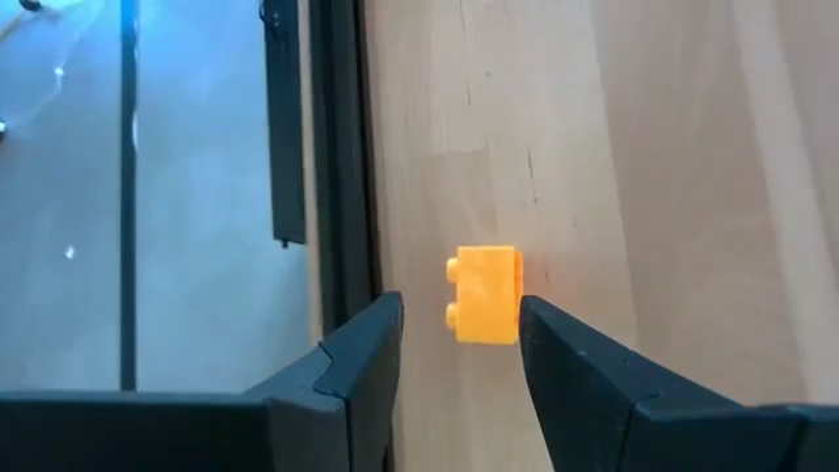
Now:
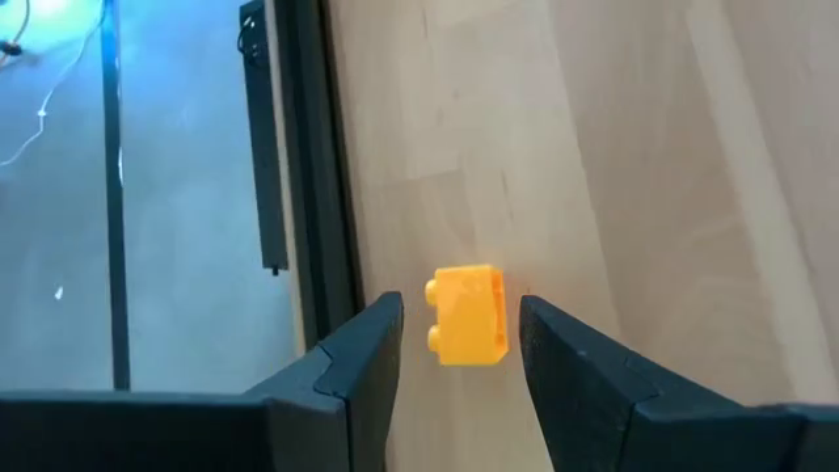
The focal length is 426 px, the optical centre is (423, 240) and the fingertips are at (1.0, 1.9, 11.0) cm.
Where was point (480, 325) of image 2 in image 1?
[498, 305]
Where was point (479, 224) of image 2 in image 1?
[501, 207]
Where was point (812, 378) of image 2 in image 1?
[827, 381]
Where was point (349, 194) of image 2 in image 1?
[372, 169]
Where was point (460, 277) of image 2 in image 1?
[482, 256]
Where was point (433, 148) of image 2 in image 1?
[460, 128]
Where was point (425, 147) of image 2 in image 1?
[452, 126]
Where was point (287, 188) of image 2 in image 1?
[311, 164]
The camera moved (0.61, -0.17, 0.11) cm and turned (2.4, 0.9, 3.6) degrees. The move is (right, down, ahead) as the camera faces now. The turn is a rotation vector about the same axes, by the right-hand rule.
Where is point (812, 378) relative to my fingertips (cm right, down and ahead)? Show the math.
Same point in image 1: (827, 381)
Lens distortion: small
Without the rotation = (827, 381) rotated by (-2.4, -0.9, -3.6) degrees = (828, 373)
Shift in x = 828 − 812 = 16 px
Pixels from centre = 828 − 423 = 405 px
Depth = (focal length × move right − pixels from centre × move ahead) ÷ shift = (426 × 0.61 − 405 × 0.11) ÷ 16 = (259.86 − 44.55) ÷ 16 = 215.31 ÷ 16 = 13.5 cm
Right of the camera ≈ 12.5 cm
Down from the camera ≈ 4.4 cm
Offset = (right, down, depth) − fingertips = (12.5, 4.4, 13.5) − (1.0, 1.9, 11.0) = (11.5, 2.5, 2.5) cm
Between the fingers? no
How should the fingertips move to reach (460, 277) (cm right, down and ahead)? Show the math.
Same point in image 1: (482, 256)
Lens distortion: small
Without the rotation = (482, 256) rotated by (-2.4, -0.9, -3.6) degrees = (477, 270)
Shift in x = 477 − 460 = 17 px
Pixels from centre = 477 − 423 = 54 px
Depth = (focal length × move right − pixels from centre × move ahead) ÷ shift = (426 × 0.61 − 54 × 0.11) ÷ 17 = (259.86 − 5.94) ÷ 17 = 253.92 ÷ 17 = 14.9 cm
Right of the camera = (x − centre x) × depth ÷ focal length = (460 − 423) × 14.9 ÷ 426 = 1.3 cm
Down from the camera = (y − centre y) × depth ÷ focal length = (277 − 240) × 14.9 ÷ 426 = 1.3 cm
Offset = (right, down, depth) − fingertips = (1.3, 1.3, 14.9) − (1.0, 1.9, 11.0) = (0.3, -0.6, 3.9) cm
Between the fingers? no
